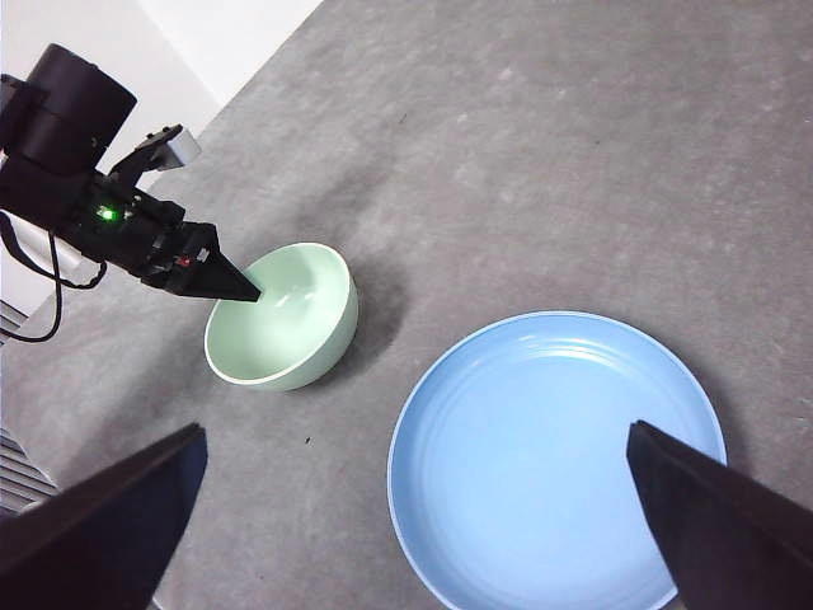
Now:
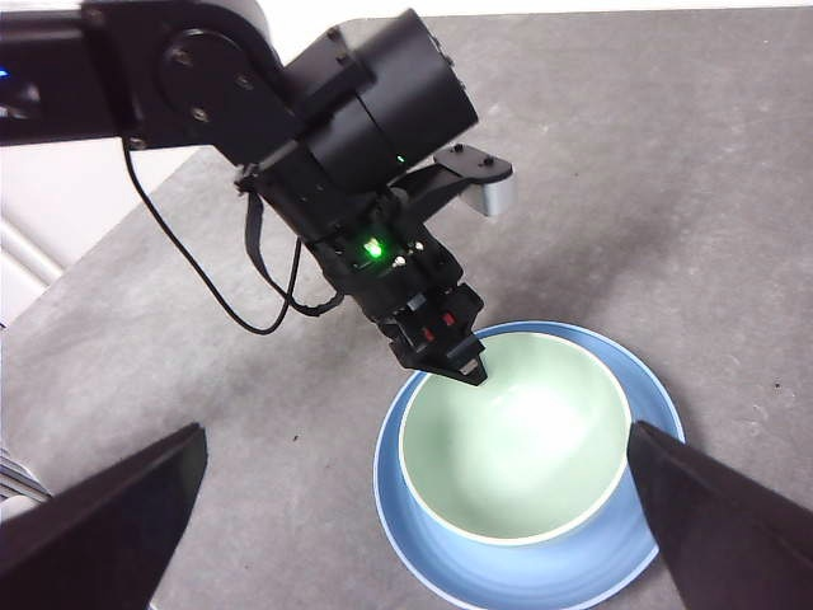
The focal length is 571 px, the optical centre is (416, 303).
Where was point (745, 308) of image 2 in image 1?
[789, 288]
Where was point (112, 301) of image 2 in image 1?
[121, 297]
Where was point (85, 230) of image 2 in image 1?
hidden
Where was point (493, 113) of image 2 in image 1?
[506, 78]
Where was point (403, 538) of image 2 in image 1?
[420, 550]
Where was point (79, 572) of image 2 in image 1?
on the gripper
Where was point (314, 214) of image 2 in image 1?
moved
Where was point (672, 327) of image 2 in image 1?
[708, 312]
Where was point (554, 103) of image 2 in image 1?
[572, 63]
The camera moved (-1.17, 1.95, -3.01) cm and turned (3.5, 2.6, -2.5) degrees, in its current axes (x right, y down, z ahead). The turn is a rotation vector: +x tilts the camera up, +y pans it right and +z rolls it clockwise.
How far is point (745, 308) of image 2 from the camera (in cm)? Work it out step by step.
Same point in image 1: (789, 288)
Lens distortion: small
Without the rotation = (789, 288) rotated by (-3.5, -2.6, 2.5) degrees = (753, 338)
Shift in y = 338 − 308 = 30 px
Pixels from centre = 338 − 303 = 35 px
Depth = (focal length × move down − pixels from centre × move ahead) ÷ shift = (571 × 1.95 − 35 × (-3.01)) ÷ 30 = (1113.45 − (-105.35)) ÷ 30 = 1218.8 ÷ 30 = 40.6 cm
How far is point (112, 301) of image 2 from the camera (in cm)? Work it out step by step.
Same point in image 1: (121, 297)
Lens distortion: small
Without the rotation = (121, 297) rotated by (-3.5, -2.6, 2.5) degrees = (87, 318)
Shift in x = 87 − 112 = -25 px
Pixels from centre = 87 − 416 = -329 px
Depth = (focal length × move right − pixels from centre × move ahead) ÷ shift = (571 × (-1.17) − (-329) × (-3.01)) ÷ (-25) = (-668.07 − 990.29) ÷ (-25) = -1658.36 ÷ (-25) = 66.3 cm
